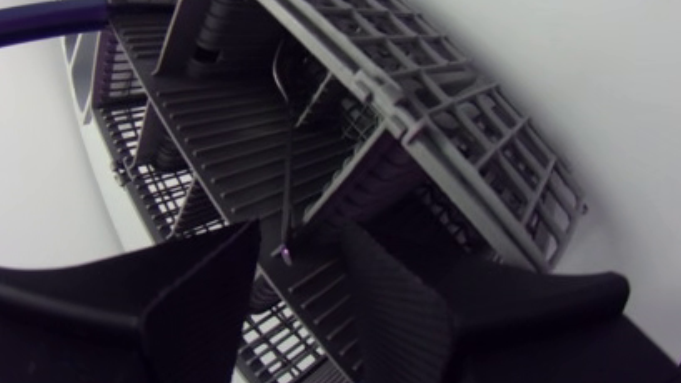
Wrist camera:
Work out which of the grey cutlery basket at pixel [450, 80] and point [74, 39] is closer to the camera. It looks like the grey cutlery basket at pixel [450, 80] is nearer.
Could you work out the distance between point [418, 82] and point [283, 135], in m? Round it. They're about 0.09 meters apart.
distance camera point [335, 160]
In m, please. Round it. The depth is 0.18 meters.
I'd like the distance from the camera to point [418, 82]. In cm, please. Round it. Depth: 10 centimeters.
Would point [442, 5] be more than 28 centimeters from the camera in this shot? No.
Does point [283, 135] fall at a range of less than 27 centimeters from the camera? Yes.
